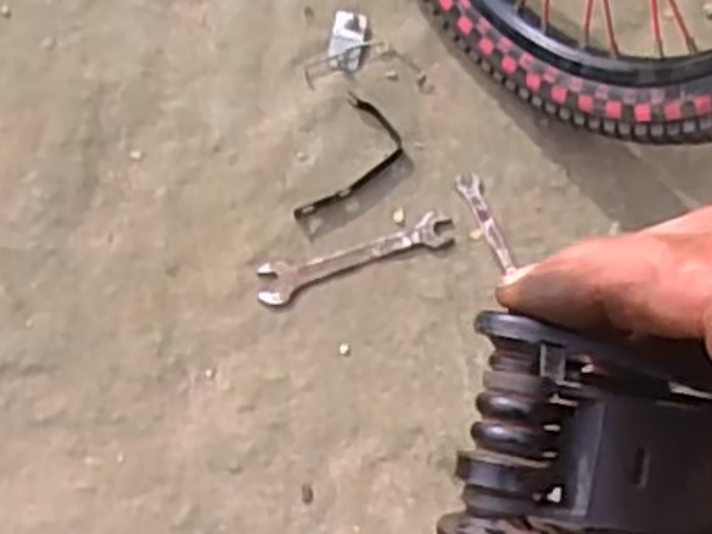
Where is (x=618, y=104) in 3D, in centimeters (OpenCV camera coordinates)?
(18.2, -11.3, 72.3)

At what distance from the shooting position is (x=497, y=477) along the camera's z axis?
0.645ft

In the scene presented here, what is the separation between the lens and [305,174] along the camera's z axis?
2.617 ft

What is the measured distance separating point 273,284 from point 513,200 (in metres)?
0.19

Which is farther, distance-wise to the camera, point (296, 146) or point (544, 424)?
point (296, 146)

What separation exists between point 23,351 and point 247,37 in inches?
11.88

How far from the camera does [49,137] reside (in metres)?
0.81

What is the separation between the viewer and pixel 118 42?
0.84 m

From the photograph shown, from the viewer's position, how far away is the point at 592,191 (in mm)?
800

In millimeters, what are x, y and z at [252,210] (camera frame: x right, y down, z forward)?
(-78, -42, 786)

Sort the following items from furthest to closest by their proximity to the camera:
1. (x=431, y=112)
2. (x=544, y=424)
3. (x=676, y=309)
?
(x=431, y=112) > (x=544, y=424) > (x=676, y=309)

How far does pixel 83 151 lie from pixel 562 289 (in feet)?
2.21

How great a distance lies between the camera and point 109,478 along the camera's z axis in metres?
0.72

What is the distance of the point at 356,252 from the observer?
0.77 m

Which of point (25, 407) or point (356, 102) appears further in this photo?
point (356, 102)

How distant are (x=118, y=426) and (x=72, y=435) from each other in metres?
0.03

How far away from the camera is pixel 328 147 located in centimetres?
80.6

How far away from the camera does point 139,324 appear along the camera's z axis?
2.484 ft

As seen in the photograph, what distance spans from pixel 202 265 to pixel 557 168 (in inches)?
11.00

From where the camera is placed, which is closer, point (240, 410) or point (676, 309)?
point (676, 309)

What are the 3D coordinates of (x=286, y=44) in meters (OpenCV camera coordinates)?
(-0.056, -0.178, 0.836)

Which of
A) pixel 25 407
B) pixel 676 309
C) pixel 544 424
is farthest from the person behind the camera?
pixel 25 407

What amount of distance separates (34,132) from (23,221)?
74 millimetres
